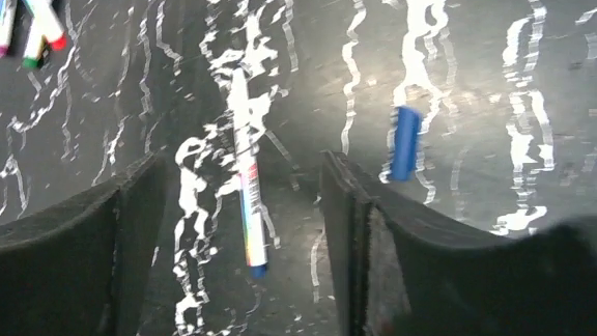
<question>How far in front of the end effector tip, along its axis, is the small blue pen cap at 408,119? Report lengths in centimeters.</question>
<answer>Approximately 5.9 centimetres.</answer>
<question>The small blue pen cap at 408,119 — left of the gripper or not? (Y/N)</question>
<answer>N.</answer>
